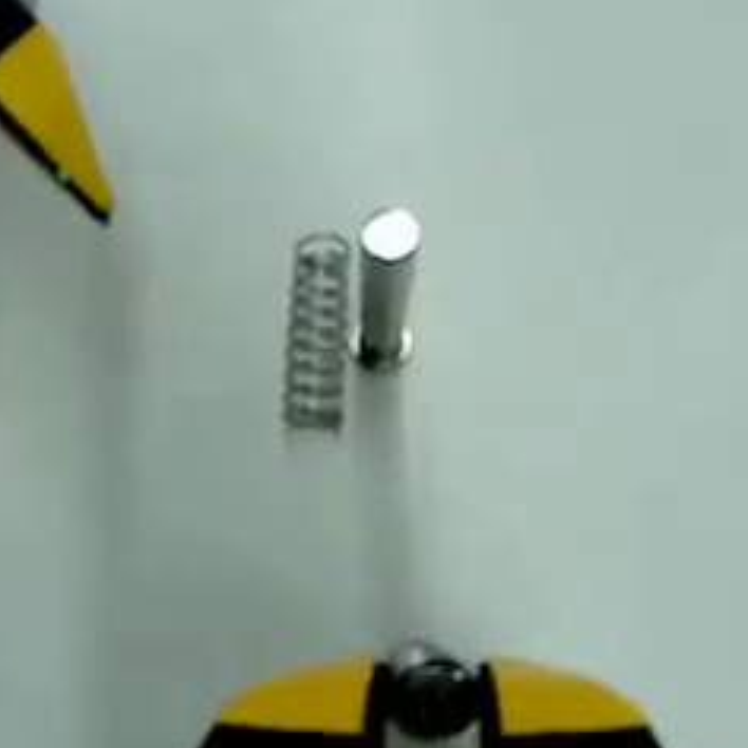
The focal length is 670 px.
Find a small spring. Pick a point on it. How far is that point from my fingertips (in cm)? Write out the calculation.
Where the fingertips would meet: pixel (455, 652), depth ≈ 12.5 cm
Small spring: pixel (315, 334), depth ≈ 17.7 cm
Forward = object depth - fingertip depth = 17.7 - 12.5 = 5.2 cm
Right of the fingertips ≈ -3.6 cm
Down from the fingertips ≈ -6.5 cm
Distance = √(forward² + right² + down²) = √(5.2² + (-3.6)² + (-6.5)²) = 9.1 cm
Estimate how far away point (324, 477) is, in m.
0.17
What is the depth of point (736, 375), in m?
0.19
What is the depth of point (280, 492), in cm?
16.4
